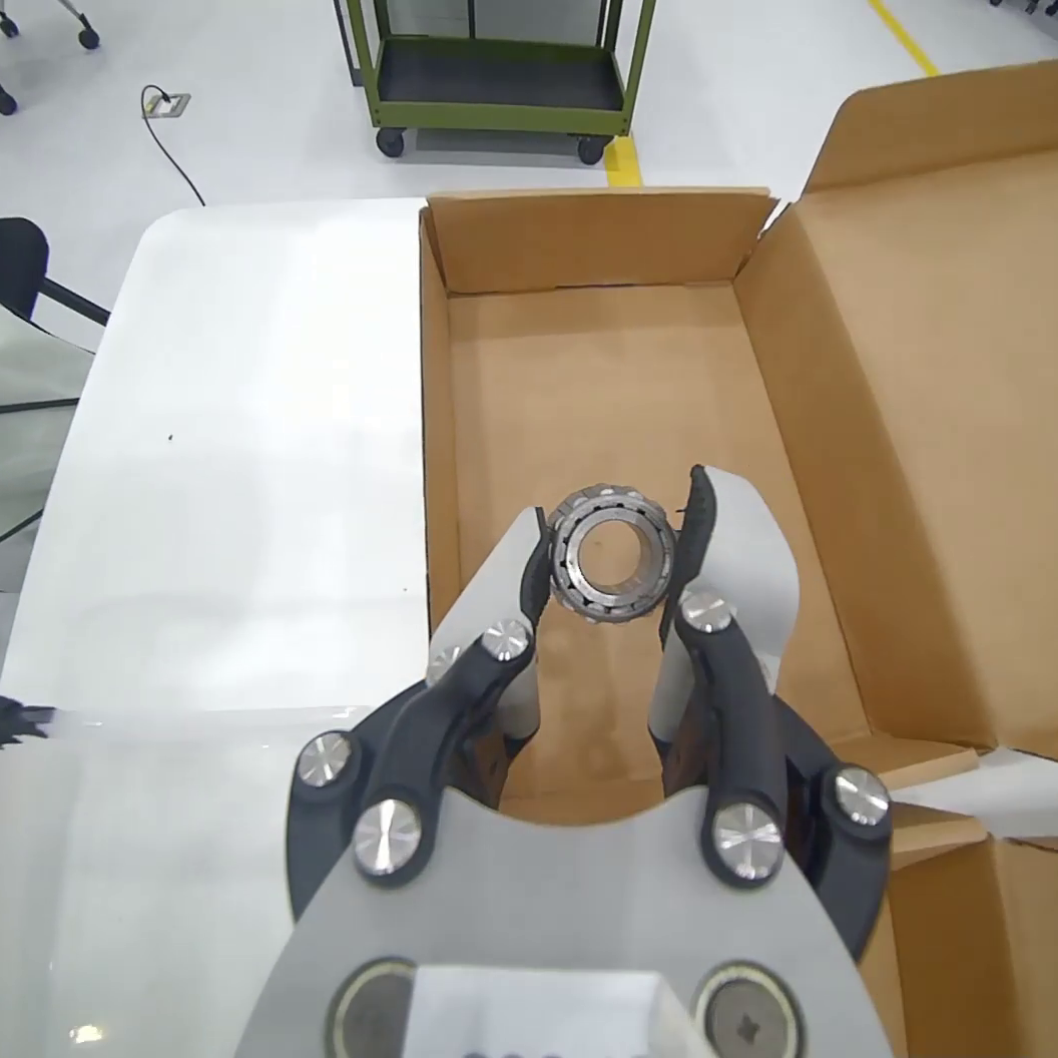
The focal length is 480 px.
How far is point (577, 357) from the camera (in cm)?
29.9
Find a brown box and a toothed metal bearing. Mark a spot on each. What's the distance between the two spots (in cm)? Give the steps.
Brown box: pixel (972, 369), depth: about 22.1 cm
Toothed metal bearing: pixel (598, 505), depth: about 12.1 cm
Gap across the image: about 19.4 cm
Depth gap = 22.1 - 12.1 = 10.0 cm
Distance = sqrt(gap across the image^2 + depth gap^2) = sqrt(19.4^2 + 10.0^2) = 21.8 cm
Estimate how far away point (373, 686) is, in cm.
22.9
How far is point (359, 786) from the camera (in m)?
0.07
